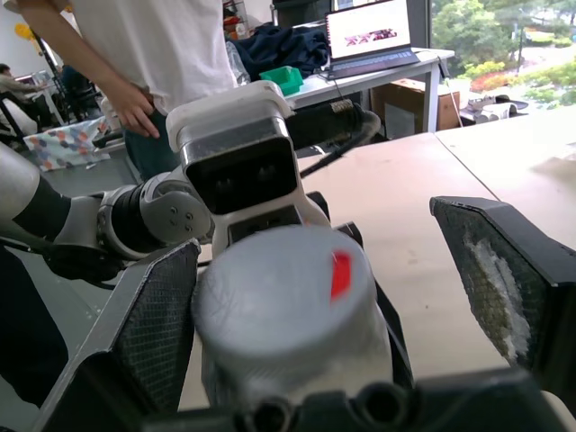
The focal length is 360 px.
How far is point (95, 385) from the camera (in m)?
0.06
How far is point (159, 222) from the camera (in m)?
0.28
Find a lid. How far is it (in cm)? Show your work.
Pixel: (283, 297)
Edge pixels: (193, 304), (372, 279)
Apparent span = sqrt((372 - 193)^2 + (304 - 279)^2) = 181 px
Actual span: about 4.5 cm
Depth = focal length * actual span / apparent span = 360 * 4.5 / 181 = 9.0 cm
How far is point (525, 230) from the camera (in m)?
0.07
